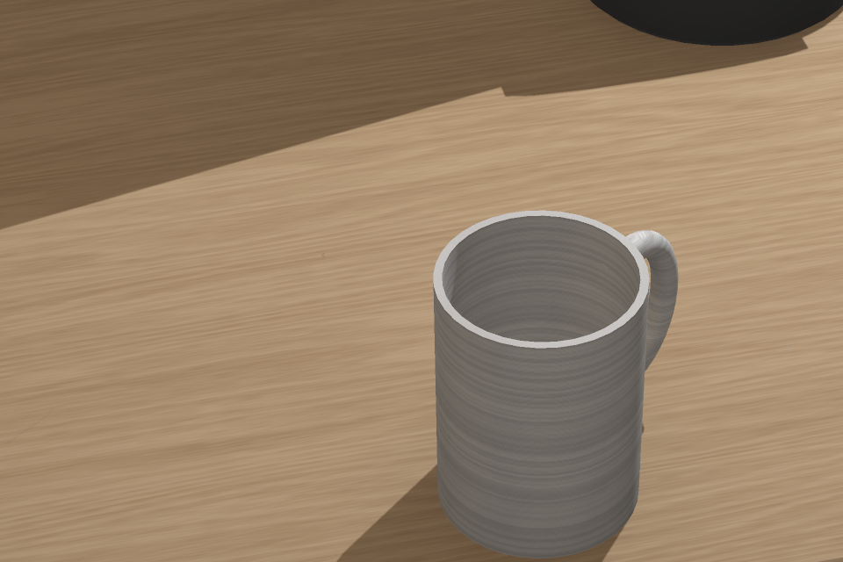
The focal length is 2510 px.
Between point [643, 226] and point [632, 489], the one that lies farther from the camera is point [643, 226].
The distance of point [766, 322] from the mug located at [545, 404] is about 0.17 metres.
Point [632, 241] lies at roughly 0.88 metres from the camera.
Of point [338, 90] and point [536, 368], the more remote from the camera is point [338, 90].
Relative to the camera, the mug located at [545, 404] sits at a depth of 0.83 metres.
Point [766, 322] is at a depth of 0.98 metres.
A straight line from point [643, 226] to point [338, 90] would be 0.16 metres long.
